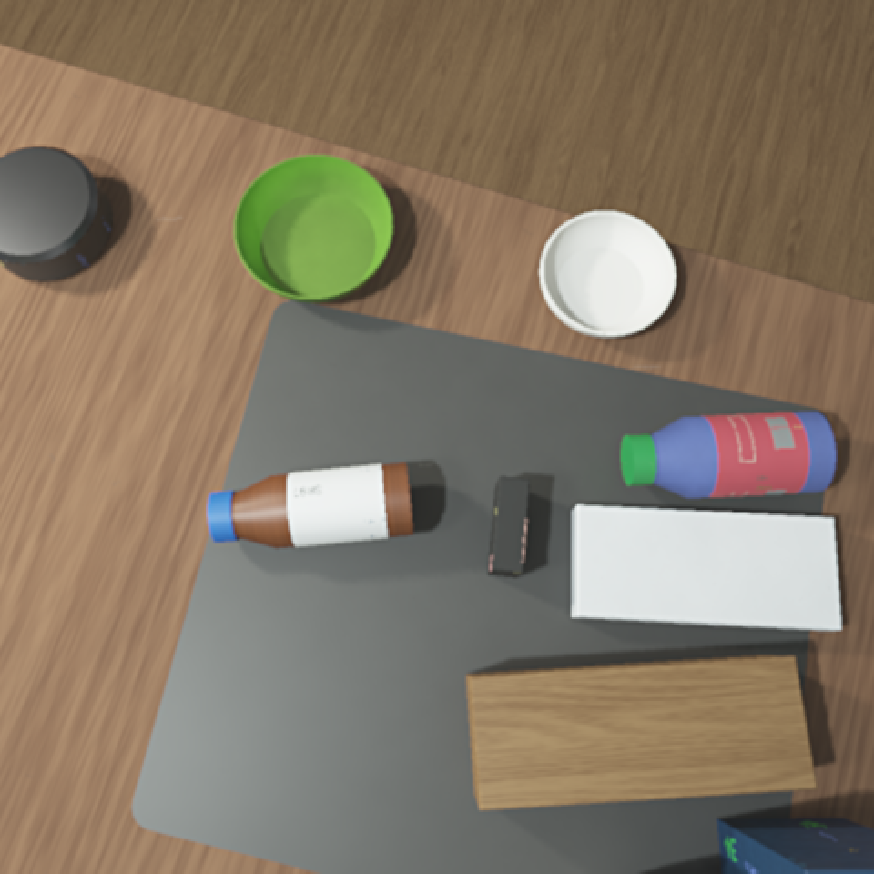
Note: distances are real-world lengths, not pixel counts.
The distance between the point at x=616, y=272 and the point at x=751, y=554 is 0.199 m.
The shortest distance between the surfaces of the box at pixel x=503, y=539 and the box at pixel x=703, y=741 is 0.054 m.
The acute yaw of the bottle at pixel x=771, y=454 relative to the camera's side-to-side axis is 3 deg.
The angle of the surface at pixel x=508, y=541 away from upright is 90 deg.
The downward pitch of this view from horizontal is 76 deg.
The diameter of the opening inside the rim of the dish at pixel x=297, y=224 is 0.100 m.
